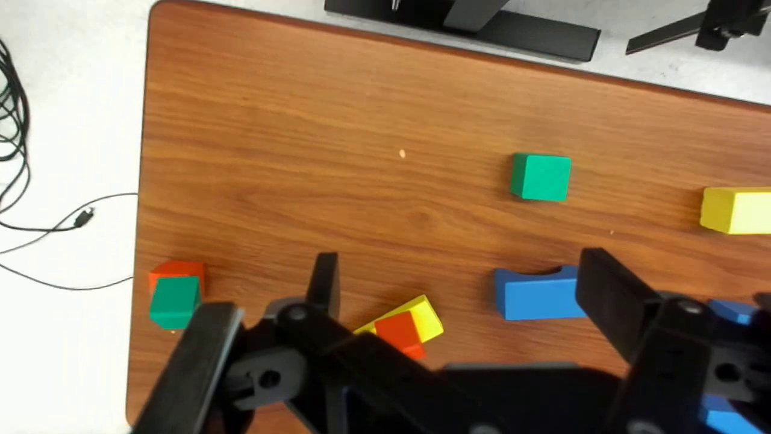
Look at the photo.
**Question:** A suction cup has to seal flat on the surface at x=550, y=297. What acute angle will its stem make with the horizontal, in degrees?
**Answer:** About 88°

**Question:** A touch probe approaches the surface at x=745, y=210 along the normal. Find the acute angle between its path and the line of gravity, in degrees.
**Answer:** About 2°

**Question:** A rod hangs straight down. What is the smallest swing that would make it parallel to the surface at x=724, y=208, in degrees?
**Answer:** About 15°

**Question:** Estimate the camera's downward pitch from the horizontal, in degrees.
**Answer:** About 78°

